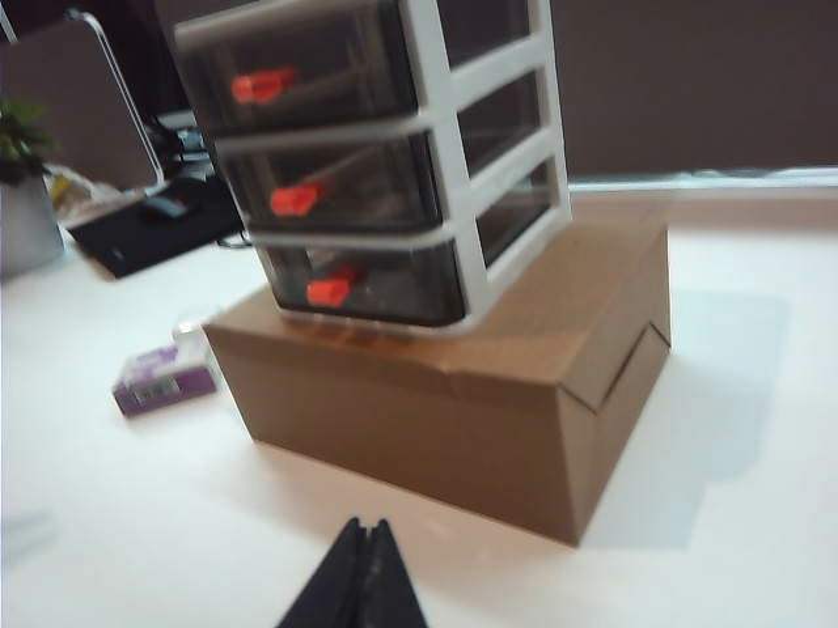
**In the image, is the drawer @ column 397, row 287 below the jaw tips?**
no

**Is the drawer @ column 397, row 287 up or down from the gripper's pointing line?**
down

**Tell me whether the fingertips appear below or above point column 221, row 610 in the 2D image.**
above

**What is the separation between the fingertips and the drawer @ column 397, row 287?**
approximately 8.1 in

